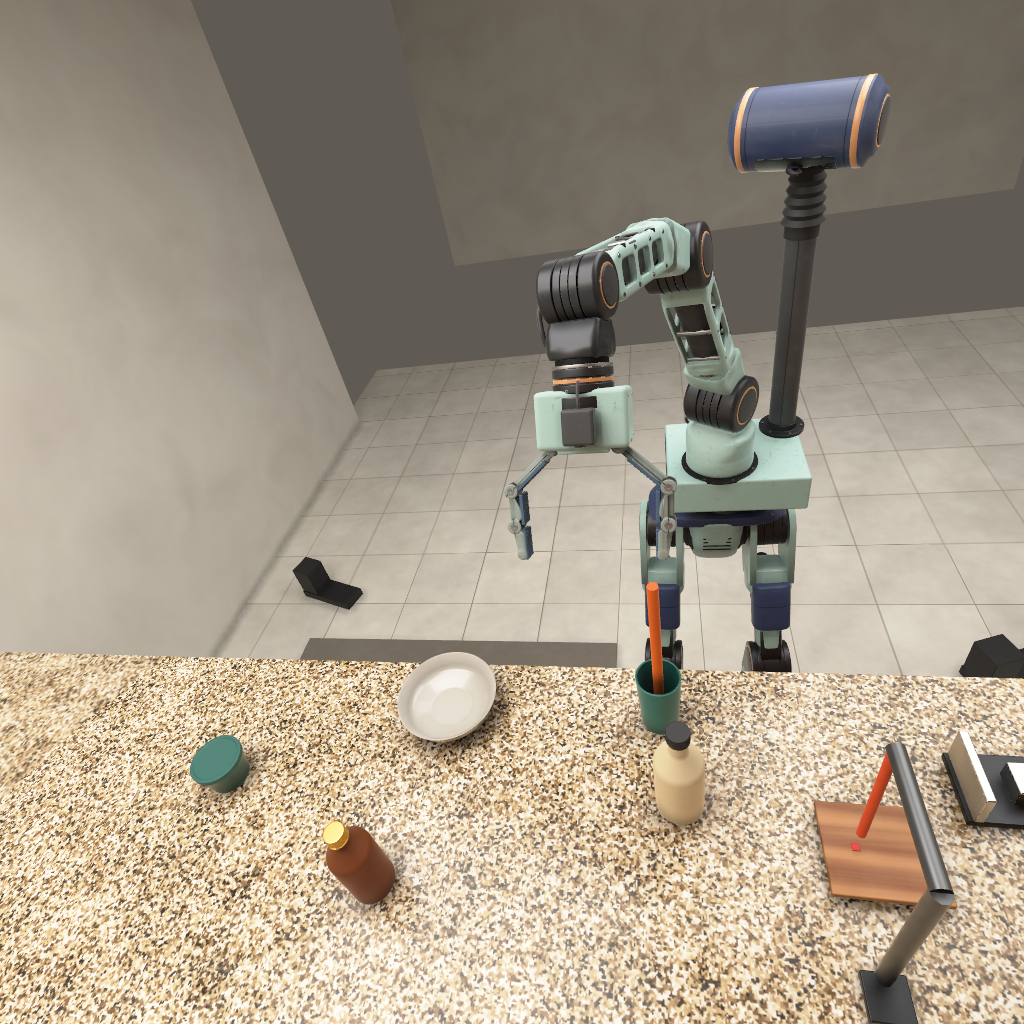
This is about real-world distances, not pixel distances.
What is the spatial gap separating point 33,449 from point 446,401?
2.336 m

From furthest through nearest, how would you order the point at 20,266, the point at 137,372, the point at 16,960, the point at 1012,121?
1. the point at 1012,121
2. the point at 137,372
3. the point at 20,266
4. the point at 16,960

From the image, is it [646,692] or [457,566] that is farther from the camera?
[457,566]

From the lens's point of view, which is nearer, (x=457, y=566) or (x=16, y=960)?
(x=16, y=960)

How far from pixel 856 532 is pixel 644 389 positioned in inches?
58.95

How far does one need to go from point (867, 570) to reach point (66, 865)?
2456 mm

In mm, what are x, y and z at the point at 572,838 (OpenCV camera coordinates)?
(90, 485, 919)

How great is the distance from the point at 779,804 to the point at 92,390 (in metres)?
2.314

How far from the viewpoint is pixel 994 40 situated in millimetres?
4287

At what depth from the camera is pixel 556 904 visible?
857mm

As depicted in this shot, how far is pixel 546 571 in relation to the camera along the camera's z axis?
2.612 meters

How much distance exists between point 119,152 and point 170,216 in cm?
26.2

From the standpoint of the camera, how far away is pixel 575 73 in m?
4.793

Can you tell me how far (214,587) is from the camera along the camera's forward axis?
2615mm

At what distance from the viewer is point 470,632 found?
2436 millimetres

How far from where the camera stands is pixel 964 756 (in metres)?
0.849

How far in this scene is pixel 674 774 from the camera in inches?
32.59

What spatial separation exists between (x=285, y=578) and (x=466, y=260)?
4.078 meters

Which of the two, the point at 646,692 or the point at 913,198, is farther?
the point at 913,198

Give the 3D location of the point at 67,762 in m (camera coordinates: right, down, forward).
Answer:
(-0.859, 0.484, 1.198)

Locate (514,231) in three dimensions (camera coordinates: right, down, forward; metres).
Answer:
(0.023, -2.553, 5.640)

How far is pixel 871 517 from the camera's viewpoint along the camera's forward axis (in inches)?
98.56

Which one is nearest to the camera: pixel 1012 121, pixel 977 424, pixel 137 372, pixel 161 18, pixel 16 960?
pixel 16 960
